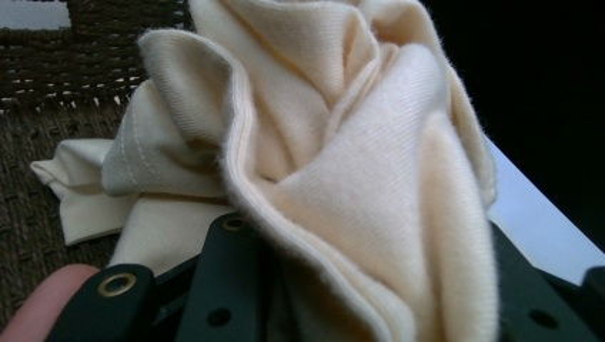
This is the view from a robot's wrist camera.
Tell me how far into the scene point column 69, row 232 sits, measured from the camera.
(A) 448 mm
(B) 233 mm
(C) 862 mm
(B)
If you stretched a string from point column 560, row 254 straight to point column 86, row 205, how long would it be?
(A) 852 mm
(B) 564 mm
(B)
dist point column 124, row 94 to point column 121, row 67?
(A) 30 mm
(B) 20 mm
(A)
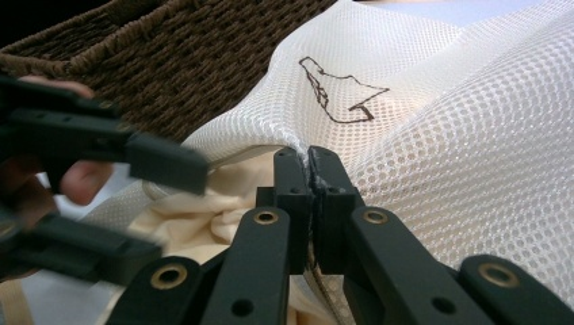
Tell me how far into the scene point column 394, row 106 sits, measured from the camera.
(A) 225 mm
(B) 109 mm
(A)
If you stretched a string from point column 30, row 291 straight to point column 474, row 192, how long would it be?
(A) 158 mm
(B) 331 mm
(B)
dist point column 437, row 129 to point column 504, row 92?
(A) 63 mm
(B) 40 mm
(B)
